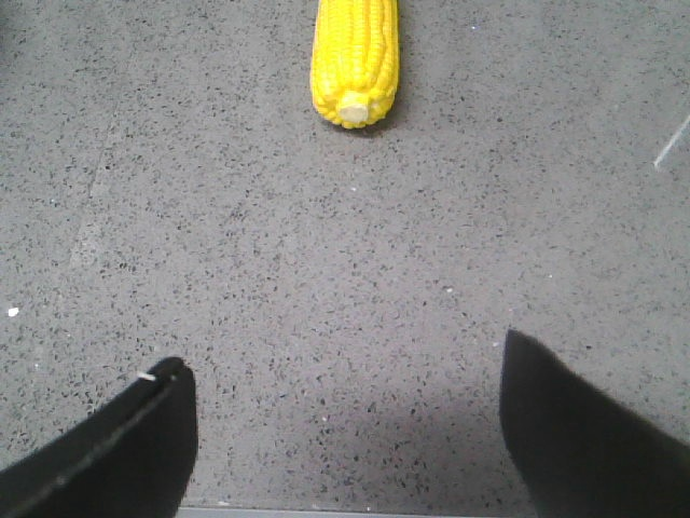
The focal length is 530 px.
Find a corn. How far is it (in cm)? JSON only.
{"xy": [356, 56], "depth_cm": 29.0}
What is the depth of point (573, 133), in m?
0.321
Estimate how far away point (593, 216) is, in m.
0.294
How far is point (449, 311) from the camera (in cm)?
26.7
